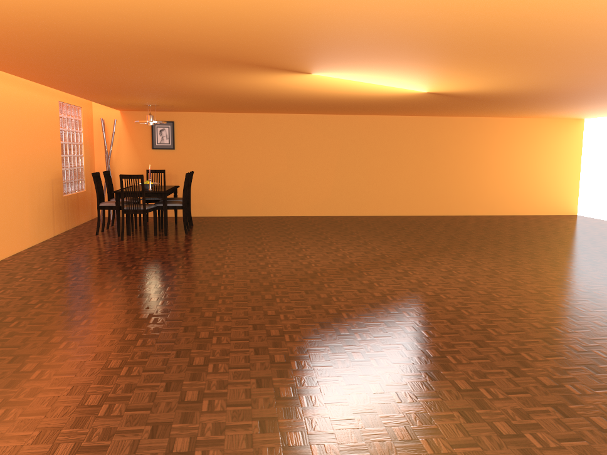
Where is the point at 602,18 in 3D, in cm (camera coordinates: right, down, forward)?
(140, -98, 259)

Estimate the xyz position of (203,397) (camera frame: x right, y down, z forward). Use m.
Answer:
(-0.44, 0.75, 2.47)

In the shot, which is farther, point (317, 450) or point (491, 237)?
point (491, 237)

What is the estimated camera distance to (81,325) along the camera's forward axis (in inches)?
137

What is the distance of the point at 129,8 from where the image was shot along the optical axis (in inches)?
98.7

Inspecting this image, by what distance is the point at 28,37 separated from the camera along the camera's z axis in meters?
3.19

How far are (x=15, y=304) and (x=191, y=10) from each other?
257 centimetres

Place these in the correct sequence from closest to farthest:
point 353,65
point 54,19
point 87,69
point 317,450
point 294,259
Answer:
point 317,450, point 54,19, point 353,65, point 87,69, point 294,259

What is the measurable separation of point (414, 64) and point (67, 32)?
2.28 metres

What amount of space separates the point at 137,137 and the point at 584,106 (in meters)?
6.65

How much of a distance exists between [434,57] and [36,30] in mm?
2403

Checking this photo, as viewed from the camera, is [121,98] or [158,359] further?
[121,98]

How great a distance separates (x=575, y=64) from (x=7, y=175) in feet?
17.3

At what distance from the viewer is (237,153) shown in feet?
30.3

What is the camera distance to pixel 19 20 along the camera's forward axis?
9.11ft

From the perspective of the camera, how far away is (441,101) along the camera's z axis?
6764mm

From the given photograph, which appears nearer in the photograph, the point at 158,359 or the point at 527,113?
the point at 158,359

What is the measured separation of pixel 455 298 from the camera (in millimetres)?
4176

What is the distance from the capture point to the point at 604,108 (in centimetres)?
761

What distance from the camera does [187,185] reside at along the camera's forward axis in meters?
7.51

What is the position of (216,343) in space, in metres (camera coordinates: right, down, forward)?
(-0.50, 0.66, 3.16)

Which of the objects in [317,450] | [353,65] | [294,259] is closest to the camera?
[317,450]

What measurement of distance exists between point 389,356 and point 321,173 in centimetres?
666
